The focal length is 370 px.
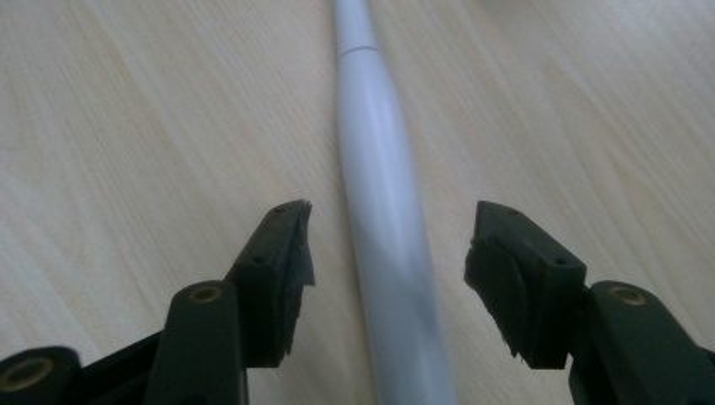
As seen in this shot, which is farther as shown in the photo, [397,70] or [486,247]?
[397,70]

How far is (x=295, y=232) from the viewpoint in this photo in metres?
0.09

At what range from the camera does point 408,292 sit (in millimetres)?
121

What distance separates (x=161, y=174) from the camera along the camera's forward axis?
13.8 centimetres

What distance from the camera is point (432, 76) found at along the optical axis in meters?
0.15

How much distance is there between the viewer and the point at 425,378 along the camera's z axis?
4.48 inches

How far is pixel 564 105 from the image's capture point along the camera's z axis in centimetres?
15.6

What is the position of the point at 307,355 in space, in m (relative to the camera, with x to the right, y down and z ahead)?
(-0.018, 0.056, 0.134)

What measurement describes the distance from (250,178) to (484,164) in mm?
94

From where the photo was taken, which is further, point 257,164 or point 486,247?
point 257,164

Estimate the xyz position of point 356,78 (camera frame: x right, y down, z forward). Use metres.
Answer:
(0.000, -0.046, 0.135)

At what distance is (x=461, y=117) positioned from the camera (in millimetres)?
151

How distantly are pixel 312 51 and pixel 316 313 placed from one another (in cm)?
10.3

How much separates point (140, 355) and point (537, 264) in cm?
7.4

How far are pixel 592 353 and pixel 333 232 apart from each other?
0.306ft

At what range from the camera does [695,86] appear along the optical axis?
0.16 metres

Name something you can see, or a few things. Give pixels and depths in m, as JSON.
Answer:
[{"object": "white wand", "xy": [383, 253], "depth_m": 0.124}]

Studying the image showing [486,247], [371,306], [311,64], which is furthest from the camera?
[311,64]
